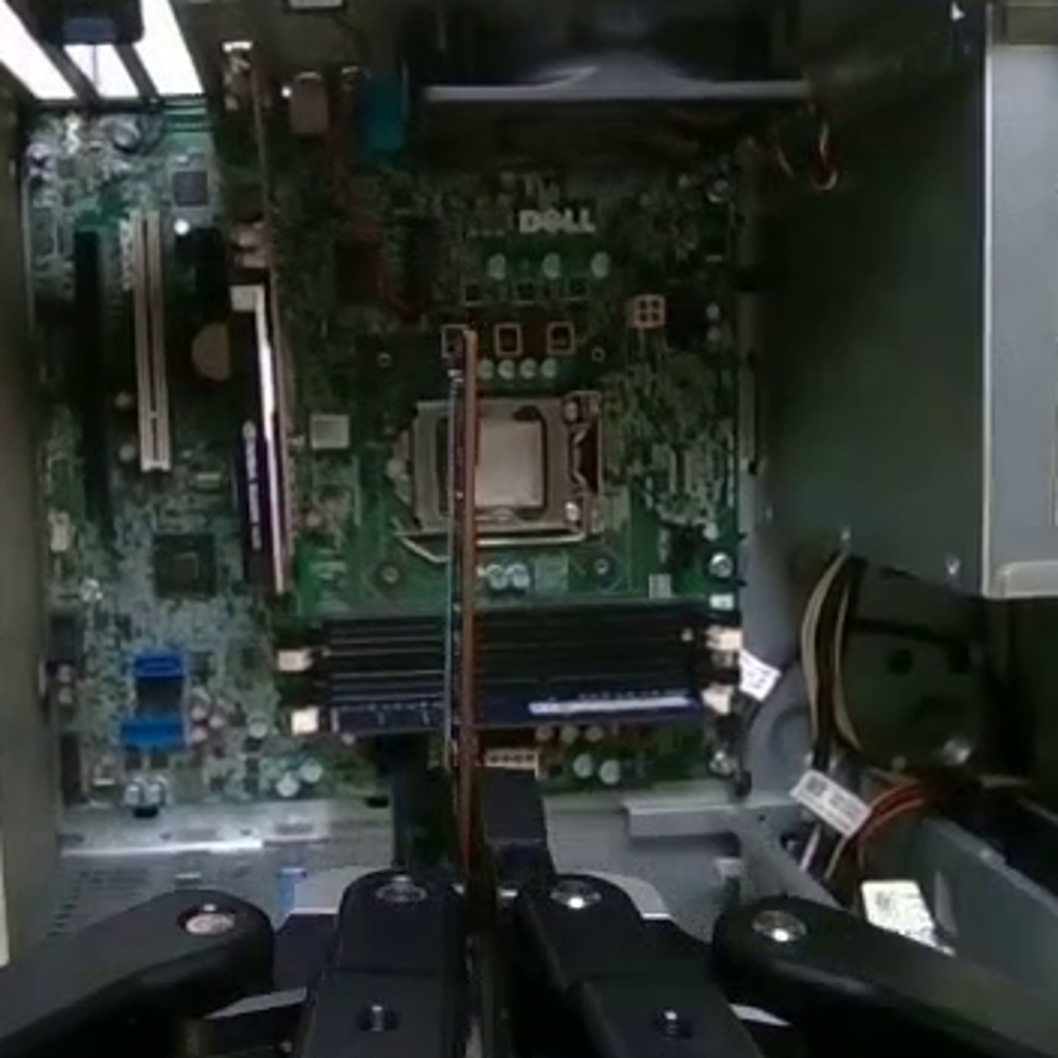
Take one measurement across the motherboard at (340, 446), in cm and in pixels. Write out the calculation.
Actual size ≈ 24.4 cm
Endpoints: (43, 459), (740, 430)
Size in pixels = sqrt((740 - 43)^2 + (459 - 430)^2) = 698 px
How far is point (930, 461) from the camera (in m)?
0.306
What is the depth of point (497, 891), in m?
0.128
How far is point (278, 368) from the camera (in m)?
0.342
